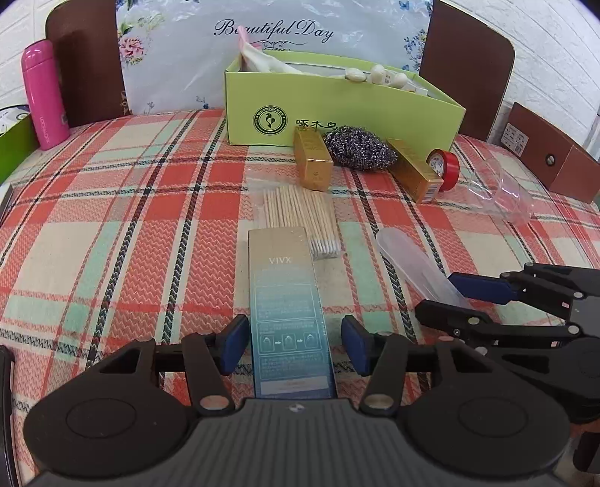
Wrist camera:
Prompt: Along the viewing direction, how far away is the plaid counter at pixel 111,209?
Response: 21.6 centimeters.

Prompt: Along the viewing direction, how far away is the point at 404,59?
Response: 34.6 centimeters.

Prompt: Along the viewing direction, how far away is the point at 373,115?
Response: 27.2 centimeters.

